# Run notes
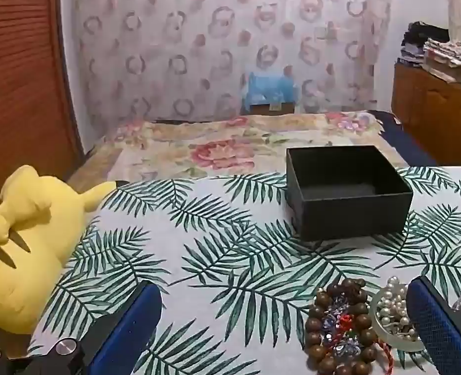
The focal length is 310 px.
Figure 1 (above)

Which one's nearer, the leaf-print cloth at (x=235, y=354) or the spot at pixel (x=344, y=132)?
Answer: leaf-print cloth at (x=235, y=354)
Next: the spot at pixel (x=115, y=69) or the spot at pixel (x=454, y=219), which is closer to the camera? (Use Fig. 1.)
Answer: spot at pixel (x=454, y=219)
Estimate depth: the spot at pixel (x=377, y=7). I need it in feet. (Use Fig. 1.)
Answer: 5.7
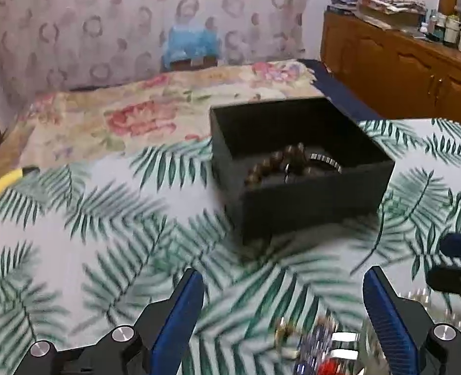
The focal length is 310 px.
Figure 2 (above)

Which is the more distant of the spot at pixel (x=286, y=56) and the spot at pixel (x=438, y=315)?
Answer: spot at pixel (x=286, y=56)
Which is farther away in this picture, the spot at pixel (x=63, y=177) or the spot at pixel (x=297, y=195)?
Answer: spot at pixel (x=63, y=177)
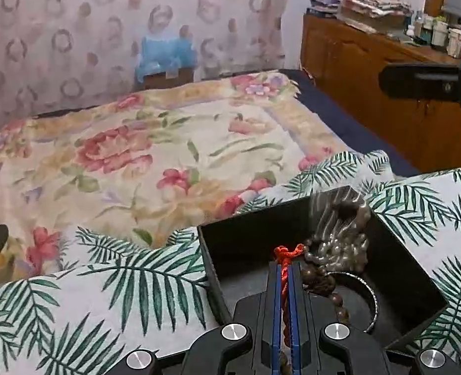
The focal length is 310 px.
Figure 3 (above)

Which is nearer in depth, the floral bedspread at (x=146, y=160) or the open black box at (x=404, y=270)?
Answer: open black box
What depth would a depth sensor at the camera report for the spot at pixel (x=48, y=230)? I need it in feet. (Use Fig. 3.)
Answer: 2.2
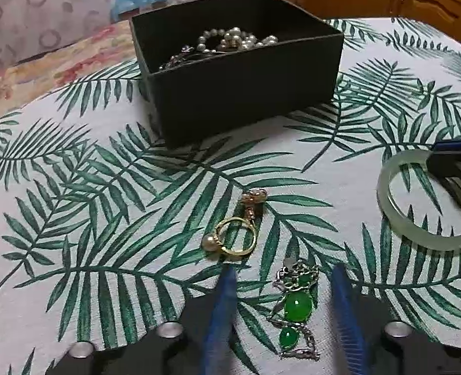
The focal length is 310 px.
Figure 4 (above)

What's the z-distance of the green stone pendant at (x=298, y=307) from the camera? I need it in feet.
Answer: 0.4
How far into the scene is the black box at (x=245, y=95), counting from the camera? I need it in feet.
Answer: 0.6
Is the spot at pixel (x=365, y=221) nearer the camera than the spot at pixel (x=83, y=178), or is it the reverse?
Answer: spot at pixel (x=365, y=221)
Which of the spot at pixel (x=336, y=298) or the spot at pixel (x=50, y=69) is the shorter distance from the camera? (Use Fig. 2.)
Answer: spot at pixel (x=336, y=298)
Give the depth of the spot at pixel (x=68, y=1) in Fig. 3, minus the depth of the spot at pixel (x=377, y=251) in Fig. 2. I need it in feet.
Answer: 3.8
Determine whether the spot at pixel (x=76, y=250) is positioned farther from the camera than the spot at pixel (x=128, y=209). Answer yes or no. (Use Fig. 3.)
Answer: no
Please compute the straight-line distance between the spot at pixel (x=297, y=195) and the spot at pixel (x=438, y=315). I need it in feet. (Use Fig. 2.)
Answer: 0.5
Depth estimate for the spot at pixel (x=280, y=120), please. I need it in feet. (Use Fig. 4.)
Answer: 0.7
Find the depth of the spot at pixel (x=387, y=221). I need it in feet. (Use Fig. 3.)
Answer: 0.9
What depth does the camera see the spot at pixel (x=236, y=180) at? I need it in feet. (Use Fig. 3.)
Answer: 2.6
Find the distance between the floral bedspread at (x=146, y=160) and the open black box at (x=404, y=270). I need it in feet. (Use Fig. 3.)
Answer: 2.6
